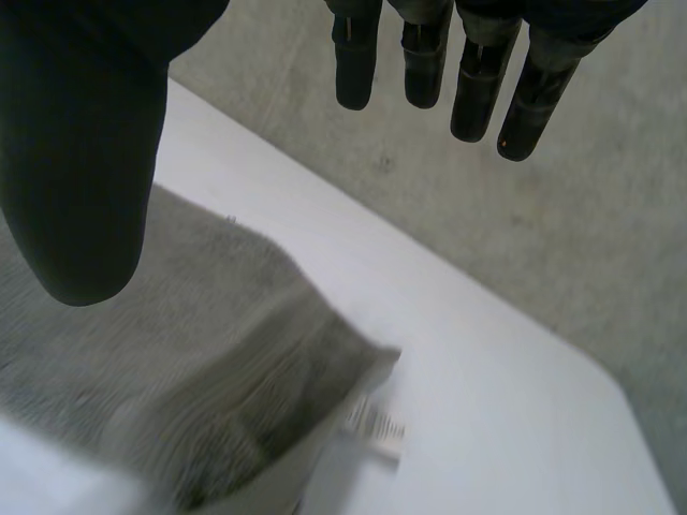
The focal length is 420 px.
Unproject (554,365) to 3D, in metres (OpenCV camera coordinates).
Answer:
(0.264, 0.137, 0.516)

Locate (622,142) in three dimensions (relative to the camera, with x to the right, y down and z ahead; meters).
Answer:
(0.350, -0.139, 0.519)

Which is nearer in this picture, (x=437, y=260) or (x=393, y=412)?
(x=393, y=412)

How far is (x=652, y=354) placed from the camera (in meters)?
0.57

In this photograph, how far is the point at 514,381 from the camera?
42.9 cm

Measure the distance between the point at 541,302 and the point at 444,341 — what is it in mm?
259

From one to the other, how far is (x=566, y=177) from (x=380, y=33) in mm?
318

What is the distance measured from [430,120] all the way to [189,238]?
1.289 feet

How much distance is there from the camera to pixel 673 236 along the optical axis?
526 mm

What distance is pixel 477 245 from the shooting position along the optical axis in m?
0.62

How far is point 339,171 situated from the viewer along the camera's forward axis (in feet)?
2.17

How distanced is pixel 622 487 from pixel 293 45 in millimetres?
664

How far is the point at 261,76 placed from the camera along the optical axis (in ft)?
2.18

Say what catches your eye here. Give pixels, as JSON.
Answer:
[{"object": "towel", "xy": [193, 344]}]

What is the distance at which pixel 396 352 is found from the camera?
0.36 m

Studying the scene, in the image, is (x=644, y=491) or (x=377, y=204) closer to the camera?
(x=644, y=491)

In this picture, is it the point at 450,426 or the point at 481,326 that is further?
the point at 481,326

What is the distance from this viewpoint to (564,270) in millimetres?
583
